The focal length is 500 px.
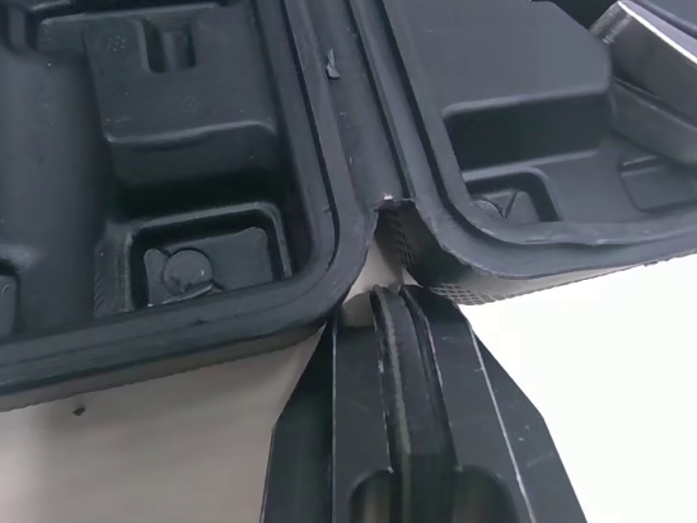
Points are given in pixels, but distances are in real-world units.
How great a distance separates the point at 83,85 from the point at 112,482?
0.07 meters

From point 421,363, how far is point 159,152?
0.185 ft

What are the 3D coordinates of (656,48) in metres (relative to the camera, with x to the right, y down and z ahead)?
(0.065, -0.045, 0.102)

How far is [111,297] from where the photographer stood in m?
0.08

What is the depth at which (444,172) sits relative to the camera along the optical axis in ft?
0.25

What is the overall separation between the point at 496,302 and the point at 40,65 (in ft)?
0.34

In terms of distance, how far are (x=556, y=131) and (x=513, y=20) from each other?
0.02 meters

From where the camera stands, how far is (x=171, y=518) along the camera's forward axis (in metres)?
0.08

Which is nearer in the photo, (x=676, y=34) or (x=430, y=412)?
(x=430, y=412)

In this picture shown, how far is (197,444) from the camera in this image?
0.283ft

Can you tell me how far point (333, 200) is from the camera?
0.07m

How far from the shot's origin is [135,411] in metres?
0.09

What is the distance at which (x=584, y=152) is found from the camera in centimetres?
10.2

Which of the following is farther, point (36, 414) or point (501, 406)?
point (36, 414)

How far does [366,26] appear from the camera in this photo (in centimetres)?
8.7

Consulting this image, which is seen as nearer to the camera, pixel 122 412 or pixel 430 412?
pixel 430 412

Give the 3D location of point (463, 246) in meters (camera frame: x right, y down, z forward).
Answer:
(0.017, -0.002, 0.073)

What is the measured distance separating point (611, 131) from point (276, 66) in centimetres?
7.2

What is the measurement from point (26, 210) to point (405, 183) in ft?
0.22

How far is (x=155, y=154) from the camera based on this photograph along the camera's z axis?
0.09m

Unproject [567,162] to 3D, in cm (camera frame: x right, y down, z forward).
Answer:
(4.5, -2.0, 10.1)
